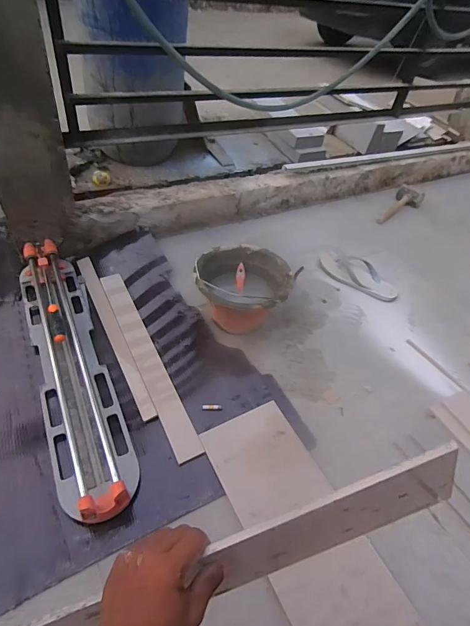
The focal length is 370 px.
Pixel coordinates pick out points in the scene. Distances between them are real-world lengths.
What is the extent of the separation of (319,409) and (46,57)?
1.03 m

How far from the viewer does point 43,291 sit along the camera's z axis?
37.43 inches

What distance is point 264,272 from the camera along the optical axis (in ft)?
3.47

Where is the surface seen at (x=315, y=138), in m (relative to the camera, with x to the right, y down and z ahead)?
(0.457, -1.000, 2.089)

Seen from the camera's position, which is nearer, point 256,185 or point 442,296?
point 442,296

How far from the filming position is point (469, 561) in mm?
711

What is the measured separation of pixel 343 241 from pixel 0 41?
3.738ft

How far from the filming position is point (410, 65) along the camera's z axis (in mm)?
1382

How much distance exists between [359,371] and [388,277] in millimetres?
463

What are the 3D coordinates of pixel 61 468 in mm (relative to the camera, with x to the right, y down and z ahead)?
(-334, 297, 722)

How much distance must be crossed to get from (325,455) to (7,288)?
0.94 m

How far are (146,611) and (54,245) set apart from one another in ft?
3.21

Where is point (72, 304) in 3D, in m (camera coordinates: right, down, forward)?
(-0.431, -0.023, 0.977)

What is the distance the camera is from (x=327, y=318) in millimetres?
1099

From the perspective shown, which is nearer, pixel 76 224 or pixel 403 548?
pixel 403 548

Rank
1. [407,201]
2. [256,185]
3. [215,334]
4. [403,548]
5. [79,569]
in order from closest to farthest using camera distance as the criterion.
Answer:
[79,569]
[403,548]
[215,334]
[256,185]
[407,201]

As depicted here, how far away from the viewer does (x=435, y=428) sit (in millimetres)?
871

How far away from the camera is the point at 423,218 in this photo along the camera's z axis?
1.53 metres

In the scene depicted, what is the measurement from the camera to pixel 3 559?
625 mm

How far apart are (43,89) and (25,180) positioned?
235mm

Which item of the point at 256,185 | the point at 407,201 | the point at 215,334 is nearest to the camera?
the point at 215,334

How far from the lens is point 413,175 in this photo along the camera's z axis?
1744 mm

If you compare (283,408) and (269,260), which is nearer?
(283,408)
